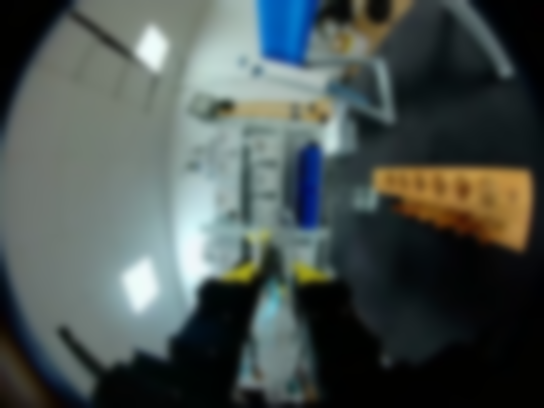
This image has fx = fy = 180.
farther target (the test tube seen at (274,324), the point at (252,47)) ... the point at (252,47)
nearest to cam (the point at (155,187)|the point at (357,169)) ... the point at (357,169)
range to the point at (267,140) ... 1.72 m
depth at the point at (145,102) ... 1.57 m
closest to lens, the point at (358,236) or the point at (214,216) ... the point at (358,236)
